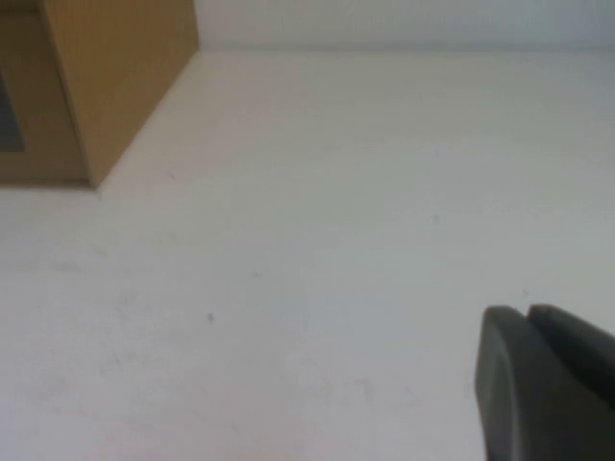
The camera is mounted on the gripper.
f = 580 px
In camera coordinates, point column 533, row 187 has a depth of 449mm.
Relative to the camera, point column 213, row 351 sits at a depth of 329mm.
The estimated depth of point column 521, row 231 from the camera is 402mm.
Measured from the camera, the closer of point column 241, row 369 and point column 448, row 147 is point column 241, row 369.
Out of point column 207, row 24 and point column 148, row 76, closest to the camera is point column 148, row 76.
